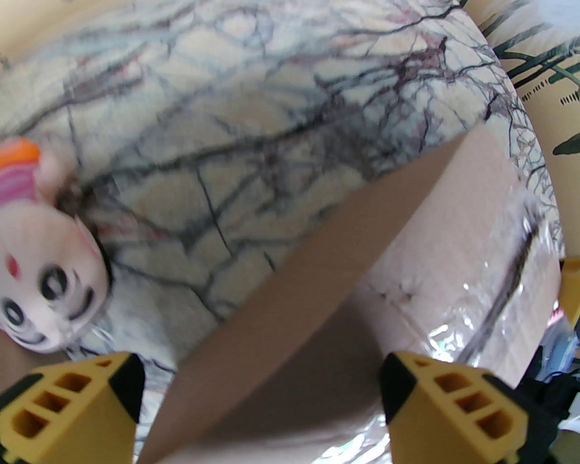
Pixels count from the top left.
Should the gripper go down or up in the frame to narrow its gap to the box at (452, 253)?
Up
Which way — right or left — should the gripper move to line up with the box at (452, 253)?
Right
Which way across the photo must the doll at (45, 290) be dragged so that it reaches the box at (452, 253)? Answer right or left.
Right
